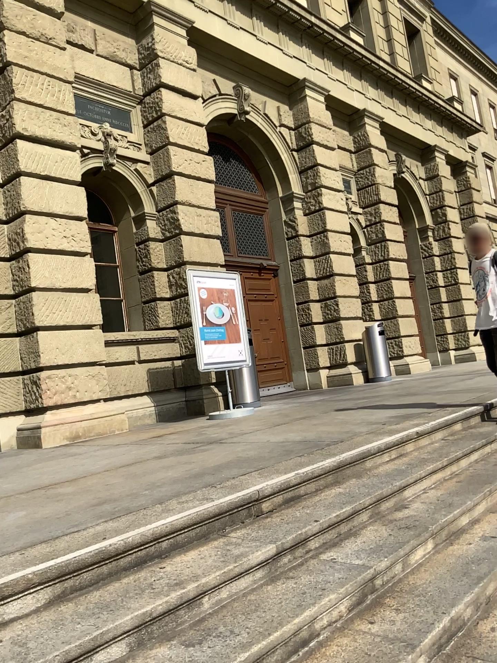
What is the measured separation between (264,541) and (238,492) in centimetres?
43

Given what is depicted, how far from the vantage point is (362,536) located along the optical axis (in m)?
2.67

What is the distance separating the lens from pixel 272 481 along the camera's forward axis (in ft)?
10.2

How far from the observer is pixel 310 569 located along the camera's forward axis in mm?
2342

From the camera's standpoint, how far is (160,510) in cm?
250

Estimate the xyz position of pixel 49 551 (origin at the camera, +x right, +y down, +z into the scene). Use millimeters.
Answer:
(-733, 840, 2041)

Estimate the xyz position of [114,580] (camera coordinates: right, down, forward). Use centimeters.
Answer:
(-50, 96, 208)

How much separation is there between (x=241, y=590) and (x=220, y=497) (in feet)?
1.96

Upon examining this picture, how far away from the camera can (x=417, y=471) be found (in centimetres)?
348

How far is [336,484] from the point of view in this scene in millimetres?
3209

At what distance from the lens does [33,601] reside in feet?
6.21

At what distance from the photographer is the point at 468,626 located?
215 centimetres

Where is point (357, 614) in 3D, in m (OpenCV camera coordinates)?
(0.43, 1.13, 2.16)

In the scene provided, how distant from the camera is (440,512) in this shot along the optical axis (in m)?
2.94
